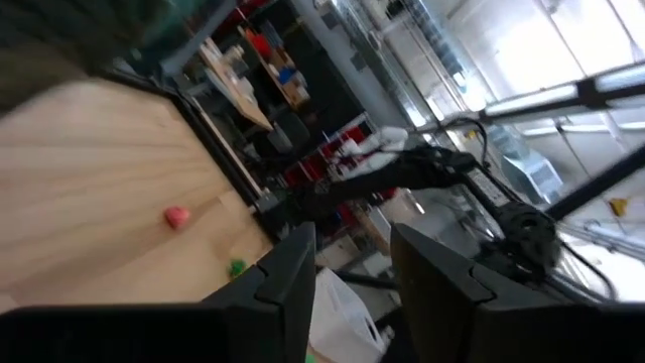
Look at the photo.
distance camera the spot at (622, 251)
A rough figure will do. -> 10 ft.
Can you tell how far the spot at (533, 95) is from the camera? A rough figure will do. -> Approximately 8 ft.
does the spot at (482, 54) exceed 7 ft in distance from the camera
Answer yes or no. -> yes
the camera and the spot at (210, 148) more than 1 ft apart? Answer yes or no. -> yes
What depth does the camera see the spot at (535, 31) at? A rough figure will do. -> 10 ft or so.
